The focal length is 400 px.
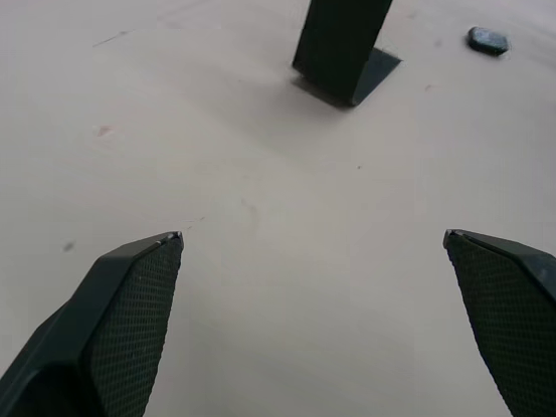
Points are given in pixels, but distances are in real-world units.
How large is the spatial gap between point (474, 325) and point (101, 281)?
8.0cm

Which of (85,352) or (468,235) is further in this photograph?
(468,235)

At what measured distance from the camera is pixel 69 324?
6.1 centimetres

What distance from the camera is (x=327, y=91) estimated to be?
297mm

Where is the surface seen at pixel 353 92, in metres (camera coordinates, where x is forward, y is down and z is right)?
(0.278, -0.082, 0.053)

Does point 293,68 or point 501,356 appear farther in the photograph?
point 293,68

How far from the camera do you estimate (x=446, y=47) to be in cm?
38.7

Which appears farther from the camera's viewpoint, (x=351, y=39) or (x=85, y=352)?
(x=351, y=39)

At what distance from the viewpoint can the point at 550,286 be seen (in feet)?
0.217

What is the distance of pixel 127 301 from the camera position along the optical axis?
0.069 m

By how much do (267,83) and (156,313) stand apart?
0.777 feet

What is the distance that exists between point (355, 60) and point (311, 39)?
0.117ft

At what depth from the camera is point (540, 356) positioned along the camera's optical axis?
6.6cm

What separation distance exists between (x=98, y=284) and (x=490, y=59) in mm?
434

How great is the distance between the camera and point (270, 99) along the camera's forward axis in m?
0.280

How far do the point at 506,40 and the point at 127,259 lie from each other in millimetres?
457

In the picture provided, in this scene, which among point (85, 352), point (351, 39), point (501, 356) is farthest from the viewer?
point (351, 39)

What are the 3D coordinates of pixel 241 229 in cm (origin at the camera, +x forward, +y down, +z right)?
(20.1, 1.1, -1.9)

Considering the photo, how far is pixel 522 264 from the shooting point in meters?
0.072

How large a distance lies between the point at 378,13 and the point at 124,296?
237 mm

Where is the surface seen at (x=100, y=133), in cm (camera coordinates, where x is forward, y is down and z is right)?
(23.1, -4.4, -10.4)

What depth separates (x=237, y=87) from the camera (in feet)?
0.927

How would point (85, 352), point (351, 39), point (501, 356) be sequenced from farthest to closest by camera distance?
point (351, 39)
point (501, 356)
point (85, 352)
